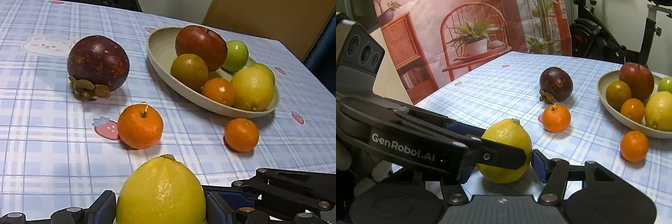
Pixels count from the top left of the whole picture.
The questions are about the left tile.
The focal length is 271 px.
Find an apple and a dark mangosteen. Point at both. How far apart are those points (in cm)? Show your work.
Apple: at (200, 47), depth ≈ 31.0 cm
Dark mangosteen: at (97, 65), depth ≈ 22.5 cm
Difference across the image ≈ 11.2 cm
Depth difference = 31.0 - 22.5 = 8.5 cm
Straight-line distance = √(difference across the image² + depth difference²) = √(11.2² + 8.5²) = 14.1 cm
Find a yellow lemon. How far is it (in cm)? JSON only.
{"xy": [160, 204], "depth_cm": 13.1}
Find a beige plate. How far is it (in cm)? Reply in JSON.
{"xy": [164, 53], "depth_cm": 35.7}
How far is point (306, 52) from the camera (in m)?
0.671
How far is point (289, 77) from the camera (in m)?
0.483
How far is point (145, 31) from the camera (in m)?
0.415
